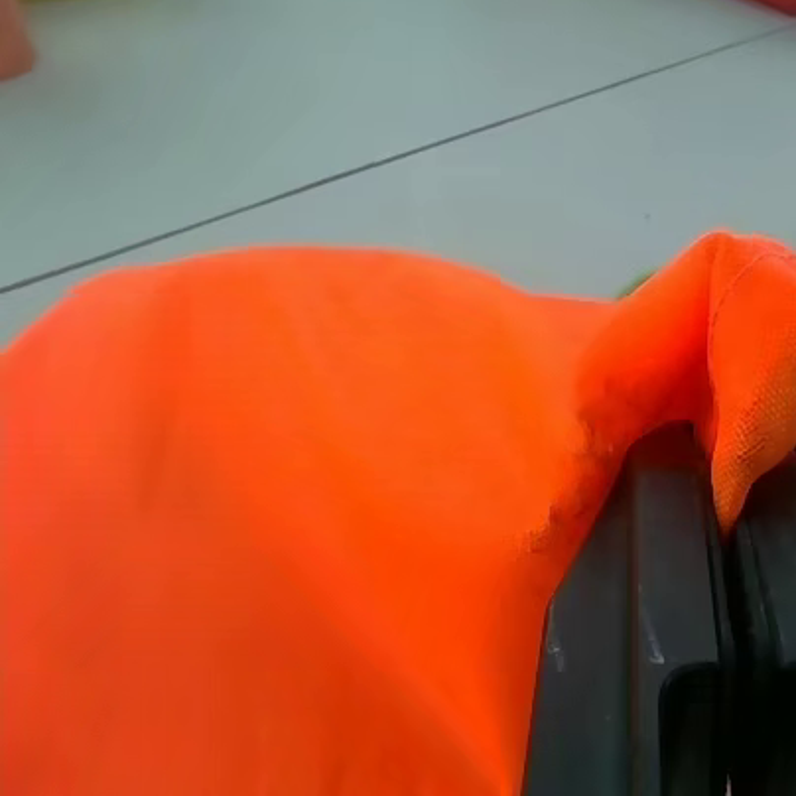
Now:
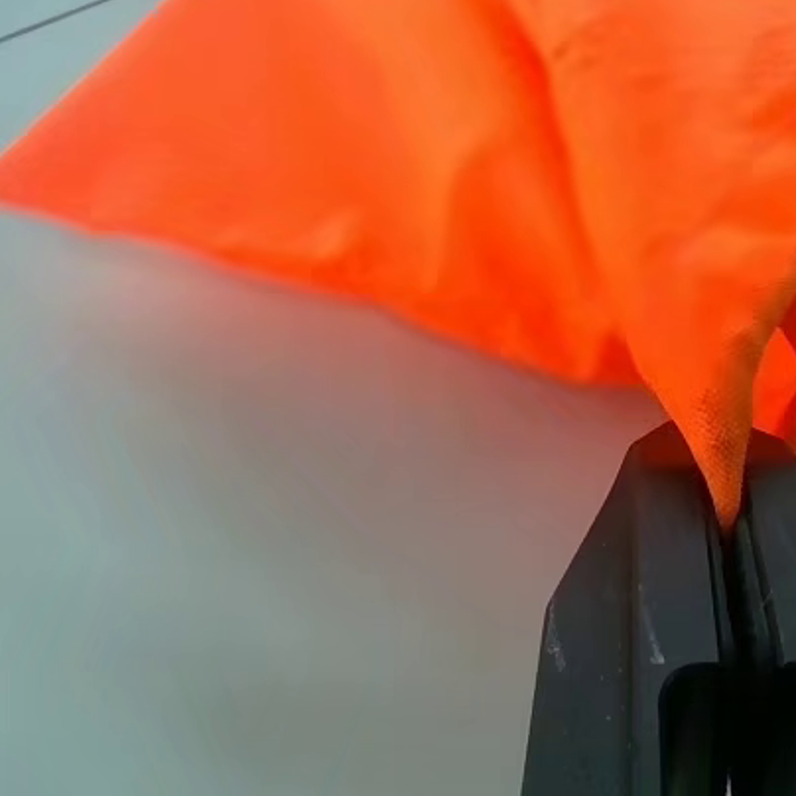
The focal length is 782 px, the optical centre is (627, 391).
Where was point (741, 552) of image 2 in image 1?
on the gripper
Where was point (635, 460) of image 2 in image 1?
on the gripper
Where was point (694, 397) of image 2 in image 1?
moved
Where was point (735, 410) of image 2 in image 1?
moved
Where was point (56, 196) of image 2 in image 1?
out of view
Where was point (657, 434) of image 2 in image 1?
on the gripper
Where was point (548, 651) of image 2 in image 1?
on the gripper
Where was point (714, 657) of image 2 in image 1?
on the gripper
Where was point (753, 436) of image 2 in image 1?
on the gripper
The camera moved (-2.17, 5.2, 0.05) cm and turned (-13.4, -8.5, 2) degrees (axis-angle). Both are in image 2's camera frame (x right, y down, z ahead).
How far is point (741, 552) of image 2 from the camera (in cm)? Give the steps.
Same point in image 1: it moves with the camera, so can't triangulate
Depth by eye ≈ 7.0 cm
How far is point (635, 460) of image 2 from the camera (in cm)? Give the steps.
Same point in image 1: it moves with the camera, so can't triangulate
Depth by eye ≈ 7.9 cm
